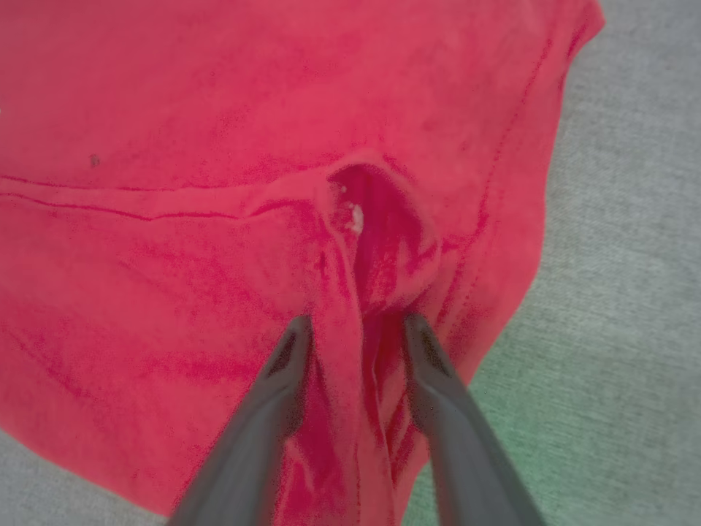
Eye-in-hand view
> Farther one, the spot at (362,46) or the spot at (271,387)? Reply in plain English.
The spot at (362,46) is the farther one.
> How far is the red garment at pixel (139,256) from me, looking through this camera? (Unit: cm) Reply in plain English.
The camera is 12.3 cm from the red garment at pixel (139,256).
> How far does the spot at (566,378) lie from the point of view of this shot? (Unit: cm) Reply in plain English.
Close to 11.0 cm.
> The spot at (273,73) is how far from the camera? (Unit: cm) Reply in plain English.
12.9 cm, roughly.
